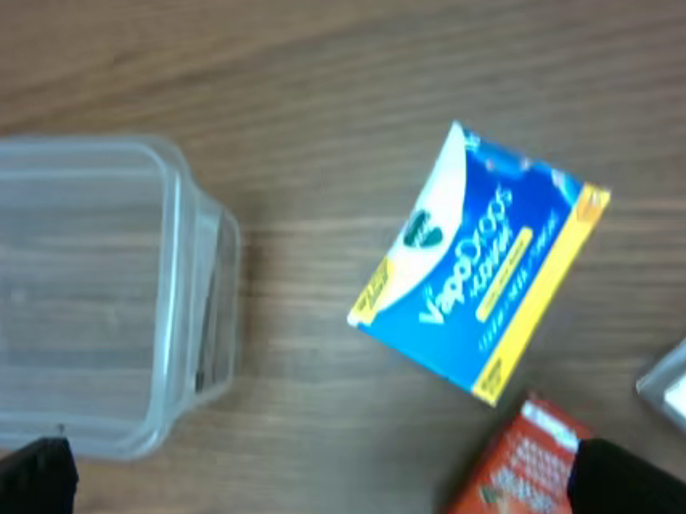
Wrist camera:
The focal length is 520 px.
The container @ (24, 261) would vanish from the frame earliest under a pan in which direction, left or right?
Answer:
right
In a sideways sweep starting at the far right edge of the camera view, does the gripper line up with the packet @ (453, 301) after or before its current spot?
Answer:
before
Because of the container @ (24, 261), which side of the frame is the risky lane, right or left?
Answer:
left
